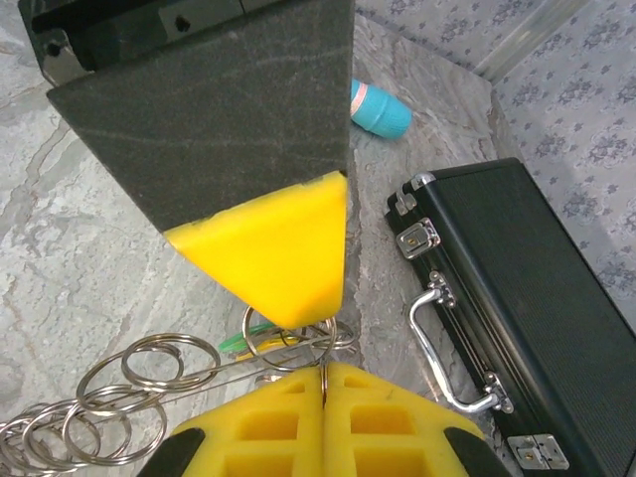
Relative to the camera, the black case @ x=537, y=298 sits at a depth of thirty-five centimetres.
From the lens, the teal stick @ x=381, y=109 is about forty-one centimetres away.
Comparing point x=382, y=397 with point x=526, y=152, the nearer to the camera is point x=382, y=397.
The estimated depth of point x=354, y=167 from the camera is forty centimetres.
